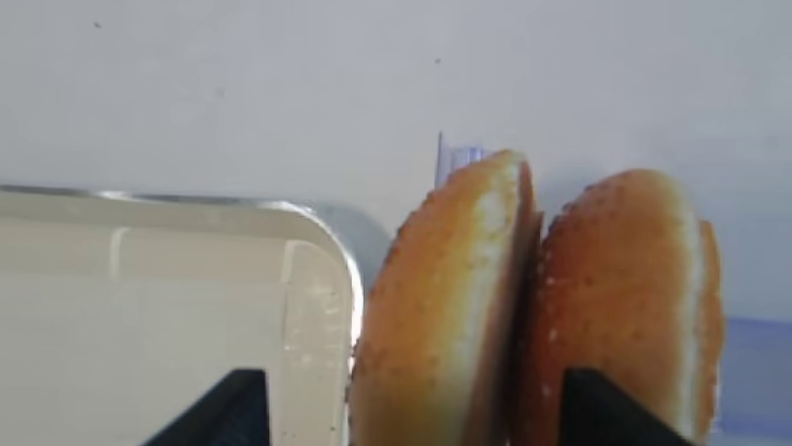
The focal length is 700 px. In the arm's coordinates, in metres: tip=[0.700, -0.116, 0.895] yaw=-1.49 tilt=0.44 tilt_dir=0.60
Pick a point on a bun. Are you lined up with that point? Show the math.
Bun: pixel (429, 426)
Where the gripper would land: (412, 415)
Error right in the picture ≈ 0.003 m
Error up in the picture ≈ -0.002 m
Picture right, in the arm's axes = (cos(yaw), sin(yaw)) = (cos(-1.49), sin(-1.49)) = (0.081, -0.997)
Picture up, in the arm's axes = (-sin(yaw), cos(yaw)) = (0.997, 0.081)
Move = error right × picture right + error up × picture up = 0.003 × (0.081, -0.997) + (-0.002) × (0.997, 0.081) = (-0.002, -0.003) m
New position = tip + move = (0.700, -0.116) + (-0.002, -0.003) = (0.698, -0.119) m
Length of the move = √((-0.002)² + (-0.003)²) = 0.004 m
Lined up (within 0.02 m)? 0.004 < 0.02, so yes
